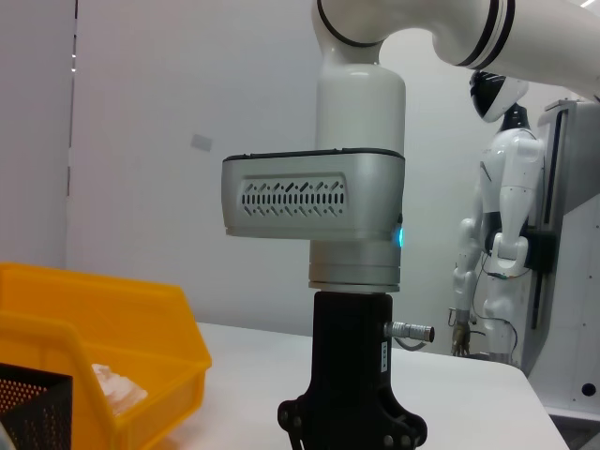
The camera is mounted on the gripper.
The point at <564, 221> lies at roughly 1961 mm from the camera.
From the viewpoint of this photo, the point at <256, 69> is 813 mm away.
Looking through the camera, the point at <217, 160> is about 829 mm away.
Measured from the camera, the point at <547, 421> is 572 mm away.
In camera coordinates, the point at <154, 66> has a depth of 826 mm.
